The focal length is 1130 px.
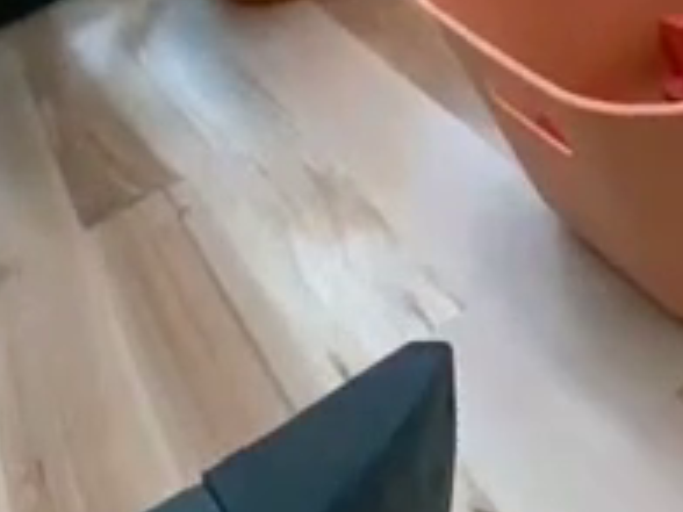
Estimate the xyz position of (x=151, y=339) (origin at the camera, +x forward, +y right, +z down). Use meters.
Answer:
(0.373, -0.056, 0.026)

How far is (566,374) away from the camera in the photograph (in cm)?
28.2

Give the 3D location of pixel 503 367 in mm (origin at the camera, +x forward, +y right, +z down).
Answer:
(295, 43, 29)

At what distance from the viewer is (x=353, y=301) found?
13.57 inches

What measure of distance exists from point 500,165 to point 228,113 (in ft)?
0.495

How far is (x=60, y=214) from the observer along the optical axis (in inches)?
18.49

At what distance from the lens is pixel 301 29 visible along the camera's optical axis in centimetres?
52.1

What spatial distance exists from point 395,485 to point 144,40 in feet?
1.719

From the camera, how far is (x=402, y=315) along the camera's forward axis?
0.330 metres

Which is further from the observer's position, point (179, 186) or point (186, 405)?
point (179, 186)

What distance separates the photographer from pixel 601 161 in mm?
248

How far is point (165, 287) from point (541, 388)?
0.511 feet

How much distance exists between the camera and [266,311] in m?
0.359

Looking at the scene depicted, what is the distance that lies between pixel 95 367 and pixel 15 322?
57 millimetres

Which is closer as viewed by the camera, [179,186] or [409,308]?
[409,308]

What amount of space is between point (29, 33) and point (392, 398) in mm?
612

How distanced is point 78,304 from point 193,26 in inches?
8.39

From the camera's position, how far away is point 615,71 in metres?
0.345

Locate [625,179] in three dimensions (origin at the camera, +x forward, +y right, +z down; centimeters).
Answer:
(24.6, 6.3, -1.7)

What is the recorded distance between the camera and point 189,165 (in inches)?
18.06
